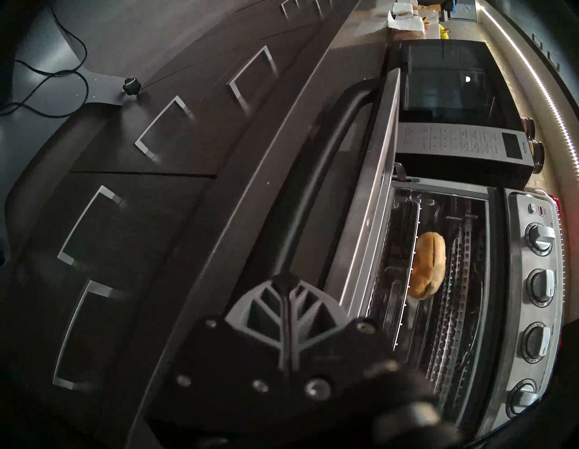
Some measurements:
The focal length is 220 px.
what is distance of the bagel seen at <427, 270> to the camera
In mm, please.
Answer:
292 mm.
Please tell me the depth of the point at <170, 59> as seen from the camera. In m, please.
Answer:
0.834 m.
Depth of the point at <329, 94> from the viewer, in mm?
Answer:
256 mm.
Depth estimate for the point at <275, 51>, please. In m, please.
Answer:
0.321 m.
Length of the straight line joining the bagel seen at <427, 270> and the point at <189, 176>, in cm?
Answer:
32.8 cm.
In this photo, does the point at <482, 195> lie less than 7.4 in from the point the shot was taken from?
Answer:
Nope.
